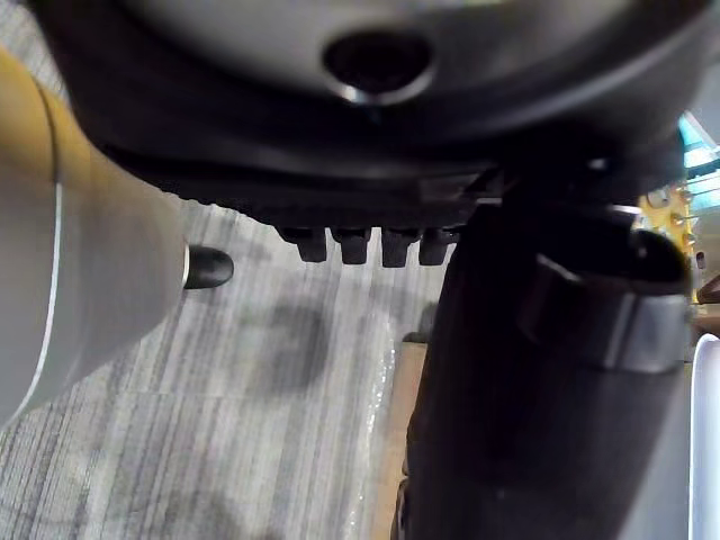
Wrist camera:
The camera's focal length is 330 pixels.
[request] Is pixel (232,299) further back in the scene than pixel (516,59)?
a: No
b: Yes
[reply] b
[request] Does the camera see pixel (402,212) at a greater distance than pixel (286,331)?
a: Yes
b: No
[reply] b
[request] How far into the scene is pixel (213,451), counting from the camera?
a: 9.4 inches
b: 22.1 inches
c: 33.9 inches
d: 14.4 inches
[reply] b
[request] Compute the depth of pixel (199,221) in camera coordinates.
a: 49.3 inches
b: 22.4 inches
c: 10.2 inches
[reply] b
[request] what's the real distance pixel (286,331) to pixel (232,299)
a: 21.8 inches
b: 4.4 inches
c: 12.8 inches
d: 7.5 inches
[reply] b
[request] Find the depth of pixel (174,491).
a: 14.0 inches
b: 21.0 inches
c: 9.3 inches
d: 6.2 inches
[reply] b
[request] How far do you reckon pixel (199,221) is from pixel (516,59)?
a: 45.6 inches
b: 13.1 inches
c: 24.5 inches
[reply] c
